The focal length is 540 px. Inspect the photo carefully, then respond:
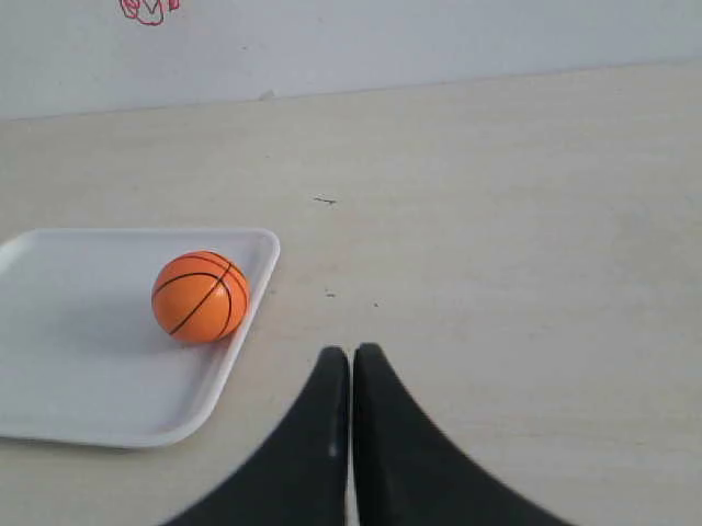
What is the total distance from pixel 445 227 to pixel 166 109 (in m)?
0.438

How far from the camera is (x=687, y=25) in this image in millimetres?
606

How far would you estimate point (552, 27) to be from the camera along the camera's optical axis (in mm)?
618

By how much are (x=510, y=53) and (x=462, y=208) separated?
0.938 feet

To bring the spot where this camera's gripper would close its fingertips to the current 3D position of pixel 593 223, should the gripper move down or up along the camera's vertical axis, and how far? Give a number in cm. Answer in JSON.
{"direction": "up", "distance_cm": 4.6}

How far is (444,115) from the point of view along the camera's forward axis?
589 mm

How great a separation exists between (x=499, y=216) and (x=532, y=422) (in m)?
0.187

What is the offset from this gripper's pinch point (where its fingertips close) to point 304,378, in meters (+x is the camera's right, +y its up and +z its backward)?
(-0.027, -0.051, -0.207)

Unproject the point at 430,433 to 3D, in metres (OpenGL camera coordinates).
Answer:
(0.012, -0.029, -0.081)

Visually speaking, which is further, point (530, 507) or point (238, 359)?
point (238, 359)

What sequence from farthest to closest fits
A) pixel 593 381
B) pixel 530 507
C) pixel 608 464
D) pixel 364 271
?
1. pixel 364 271
2. pixel 593 381
3. pixel 608 464
4. pixel 530 507

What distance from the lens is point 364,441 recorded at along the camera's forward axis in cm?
8.6

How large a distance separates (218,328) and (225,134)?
334 millimetres

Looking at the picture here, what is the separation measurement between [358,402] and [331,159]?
0.457m

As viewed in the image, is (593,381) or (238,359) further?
(238,359)

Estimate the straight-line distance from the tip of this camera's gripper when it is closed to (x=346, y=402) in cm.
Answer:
2.6

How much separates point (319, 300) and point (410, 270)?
0.070m

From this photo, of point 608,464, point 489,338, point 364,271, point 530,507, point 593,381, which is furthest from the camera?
point 364,271

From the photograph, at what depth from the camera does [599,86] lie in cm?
60.1

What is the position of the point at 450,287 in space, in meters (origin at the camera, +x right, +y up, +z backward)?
(0.070, -0.032, -0.374)

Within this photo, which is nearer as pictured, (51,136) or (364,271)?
(364,271)

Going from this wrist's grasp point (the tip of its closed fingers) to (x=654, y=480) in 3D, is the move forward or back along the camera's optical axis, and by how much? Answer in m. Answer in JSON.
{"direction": "forward", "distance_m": 0.135}

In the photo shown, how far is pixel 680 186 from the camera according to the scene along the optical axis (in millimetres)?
437

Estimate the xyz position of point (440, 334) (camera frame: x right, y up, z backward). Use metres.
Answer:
(0.057, -0.059, -0.341)

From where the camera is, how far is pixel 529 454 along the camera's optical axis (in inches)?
10.75

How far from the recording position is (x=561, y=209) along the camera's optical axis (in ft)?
1.410

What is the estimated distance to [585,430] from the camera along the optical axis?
28.0cm
